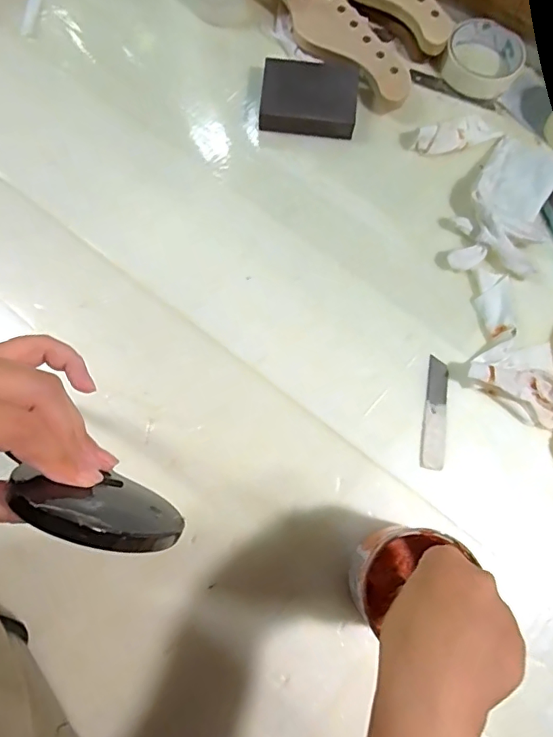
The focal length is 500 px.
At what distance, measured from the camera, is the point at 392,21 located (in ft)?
1.829

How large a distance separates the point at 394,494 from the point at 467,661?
0.177m

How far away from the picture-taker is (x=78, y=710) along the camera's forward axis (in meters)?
0.379

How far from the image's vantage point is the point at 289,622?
405 mm

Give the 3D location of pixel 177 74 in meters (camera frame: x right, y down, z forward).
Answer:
(-0.109, -0.322, 0.543)

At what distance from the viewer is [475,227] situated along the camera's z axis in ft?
1.609

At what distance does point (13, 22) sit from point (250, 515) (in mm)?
606

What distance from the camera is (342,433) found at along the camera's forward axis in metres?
0.441

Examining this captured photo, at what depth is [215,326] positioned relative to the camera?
1.544ft

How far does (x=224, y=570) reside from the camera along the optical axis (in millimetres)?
413

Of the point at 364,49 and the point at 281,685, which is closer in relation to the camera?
the point at 281,685

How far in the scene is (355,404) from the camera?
1.476 ft

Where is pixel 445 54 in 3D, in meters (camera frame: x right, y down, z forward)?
(0.181, -0.337, 0.532)

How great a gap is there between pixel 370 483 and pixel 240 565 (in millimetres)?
130

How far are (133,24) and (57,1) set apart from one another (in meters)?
0.085

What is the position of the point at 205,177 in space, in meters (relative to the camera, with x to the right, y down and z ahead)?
(-0.071, -0.192, 0.499)

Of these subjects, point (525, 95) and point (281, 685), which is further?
point (525, 95)

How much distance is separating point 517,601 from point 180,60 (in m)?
0.633

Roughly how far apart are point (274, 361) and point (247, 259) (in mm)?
105

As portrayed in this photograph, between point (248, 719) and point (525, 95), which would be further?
point (525, 95)

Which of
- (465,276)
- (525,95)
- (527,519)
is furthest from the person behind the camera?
(525,95)

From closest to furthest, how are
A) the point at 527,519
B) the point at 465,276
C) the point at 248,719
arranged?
the point at 248,719, the point at 527,519, the point at 465,276

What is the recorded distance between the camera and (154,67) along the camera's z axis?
1.797ft
